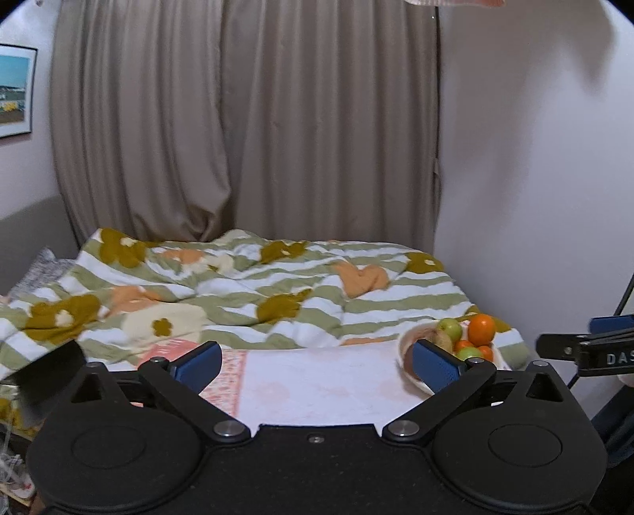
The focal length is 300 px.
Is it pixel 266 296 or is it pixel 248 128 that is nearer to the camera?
pixel 266 296

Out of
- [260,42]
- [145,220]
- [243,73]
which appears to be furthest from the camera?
[145,220]

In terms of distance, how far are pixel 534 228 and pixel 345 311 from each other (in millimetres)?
737

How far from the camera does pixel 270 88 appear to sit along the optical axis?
1.250m

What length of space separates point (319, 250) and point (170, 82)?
1.130 metres

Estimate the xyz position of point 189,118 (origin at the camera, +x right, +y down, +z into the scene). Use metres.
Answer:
(-0.609, -0.753, 1.174)

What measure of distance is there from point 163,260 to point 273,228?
693 millimetres

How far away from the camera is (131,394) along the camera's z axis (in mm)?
83

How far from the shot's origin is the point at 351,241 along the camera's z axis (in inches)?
62.53

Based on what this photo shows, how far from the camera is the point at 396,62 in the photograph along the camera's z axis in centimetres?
120.6

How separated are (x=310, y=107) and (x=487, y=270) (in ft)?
3.737

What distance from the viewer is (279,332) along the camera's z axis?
2.604 feet

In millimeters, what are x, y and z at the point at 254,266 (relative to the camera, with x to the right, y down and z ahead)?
(-267, -41, 1254)

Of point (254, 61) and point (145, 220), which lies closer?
point (254, 61)

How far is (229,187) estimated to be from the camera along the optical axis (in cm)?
135.6

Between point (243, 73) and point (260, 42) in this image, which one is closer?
point (260, 42)

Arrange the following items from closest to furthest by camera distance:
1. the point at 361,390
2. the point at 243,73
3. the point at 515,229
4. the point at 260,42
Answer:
1. the point at 361,390
2. the point at 515,229
3. the point at 260,42
4. the point at 243,73

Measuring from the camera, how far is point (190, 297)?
1.017m

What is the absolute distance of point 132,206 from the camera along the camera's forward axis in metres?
1.308

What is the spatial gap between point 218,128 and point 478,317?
1.314 metres

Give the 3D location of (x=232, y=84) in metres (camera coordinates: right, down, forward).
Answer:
(-0.420, -0.954, 1.205)

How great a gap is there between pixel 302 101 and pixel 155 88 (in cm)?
75.0

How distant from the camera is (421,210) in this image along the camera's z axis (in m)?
1.560
